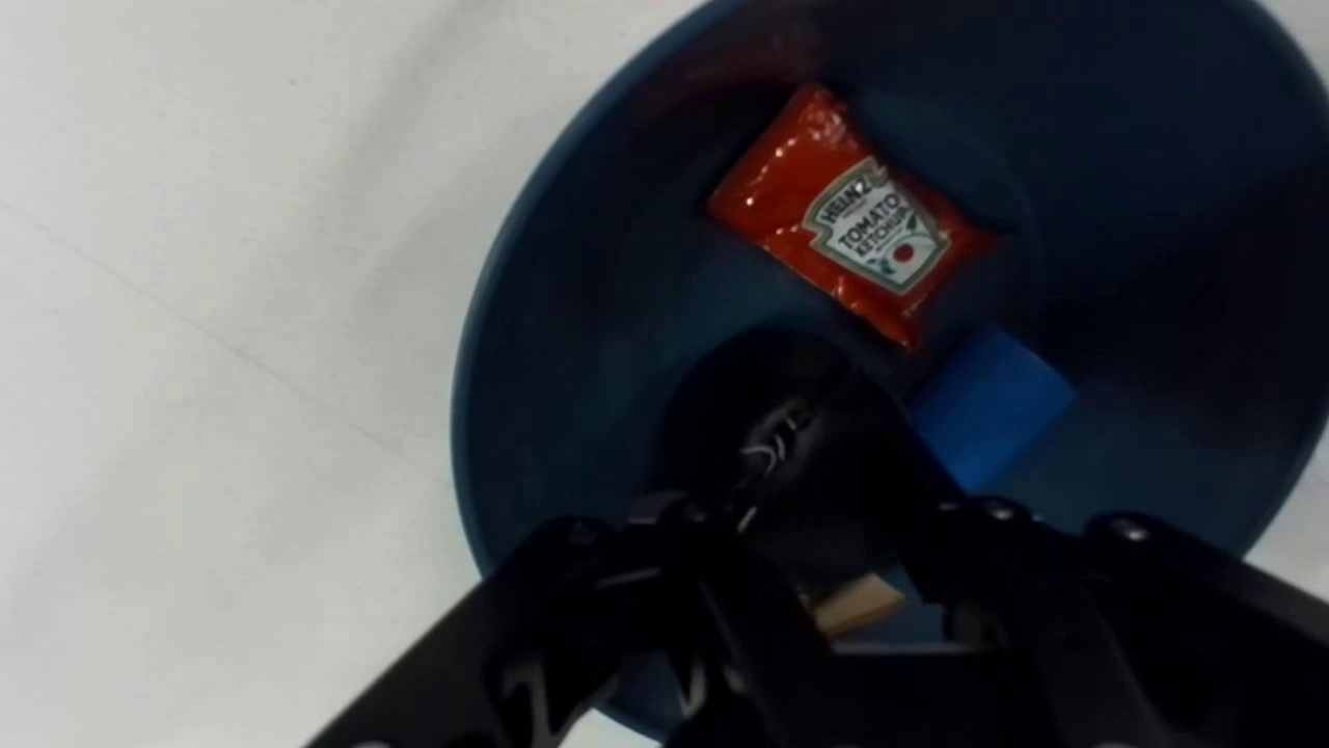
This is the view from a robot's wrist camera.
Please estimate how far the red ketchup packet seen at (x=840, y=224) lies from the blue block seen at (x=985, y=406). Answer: 0.060 m
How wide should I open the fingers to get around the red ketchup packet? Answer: 0.031 m
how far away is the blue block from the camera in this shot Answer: 0.190 m
